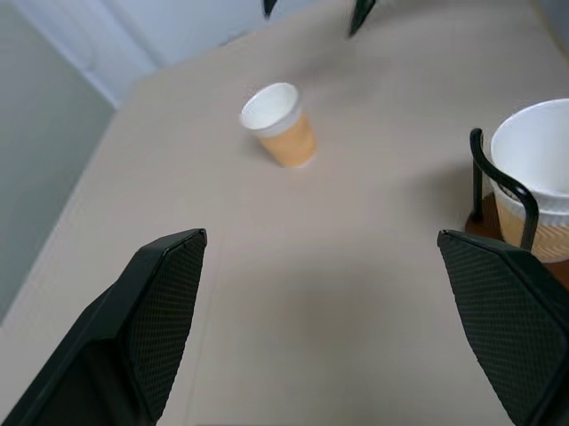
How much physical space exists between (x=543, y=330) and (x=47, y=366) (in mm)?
84

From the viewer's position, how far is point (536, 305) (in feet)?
0.207

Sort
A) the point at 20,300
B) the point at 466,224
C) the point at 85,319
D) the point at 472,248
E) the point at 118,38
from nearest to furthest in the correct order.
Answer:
the point at 85,319, the point at 472,248, the point at 466,224, the point at 20,300, the point at 118,38

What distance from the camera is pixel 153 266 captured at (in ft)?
0.230

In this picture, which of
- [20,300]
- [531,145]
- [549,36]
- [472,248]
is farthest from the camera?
[20,300]

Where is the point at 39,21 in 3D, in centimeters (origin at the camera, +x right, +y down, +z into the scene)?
(-62.2, -49.4, 88.3)

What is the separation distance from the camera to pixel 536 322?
0.063 meters

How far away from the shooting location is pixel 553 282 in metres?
0.066

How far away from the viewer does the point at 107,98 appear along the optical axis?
1.030m

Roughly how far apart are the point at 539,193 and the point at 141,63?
3.347ft

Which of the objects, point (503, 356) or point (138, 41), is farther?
point (138, 41)

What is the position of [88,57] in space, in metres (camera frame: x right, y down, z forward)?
(-0.534, -0.432, 0.948)

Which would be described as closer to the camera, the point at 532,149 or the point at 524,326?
the point at 524,326

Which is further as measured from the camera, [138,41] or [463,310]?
[138,41]

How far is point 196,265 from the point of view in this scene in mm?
95

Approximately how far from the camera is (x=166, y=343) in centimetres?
7.3

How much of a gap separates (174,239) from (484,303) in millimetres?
75

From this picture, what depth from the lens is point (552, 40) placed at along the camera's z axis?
37.1 cm

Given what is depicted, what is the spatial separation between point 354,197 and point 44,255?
0.576 meters

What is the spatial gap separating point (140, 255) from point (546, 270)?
0.276 ft

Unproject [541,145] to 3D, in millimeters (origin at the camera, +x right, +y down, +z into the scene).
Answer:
(162, -44, 217)

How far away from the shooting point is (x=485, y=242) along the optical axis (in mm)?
83
